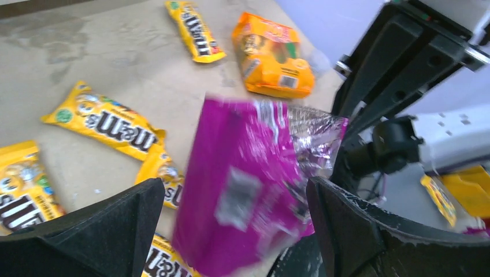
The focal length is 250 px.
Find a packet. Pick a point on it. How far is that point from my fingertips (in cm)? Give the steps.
Where the fingertips would meet: pixel (235, 182), depth ≈ 14.8 cm
Packet: pixel (91, 115), depth ≈ 27.9 cm
Forward = object depth - fingertip depth = 27.9 - 14.8 = 13.1 cm
Right of the fingertips ≈ -17.1 cm
Down from the fingertips ≈ -5.4 cm
Distance = √(forward² + right² + down²) = √(13.1² + (-17.1)² + (-5.4)²) = 22.2 cm
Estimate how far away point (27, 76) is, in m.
0.280
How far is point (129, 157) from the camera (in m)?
0.304
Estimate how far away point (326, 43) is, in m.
0.691
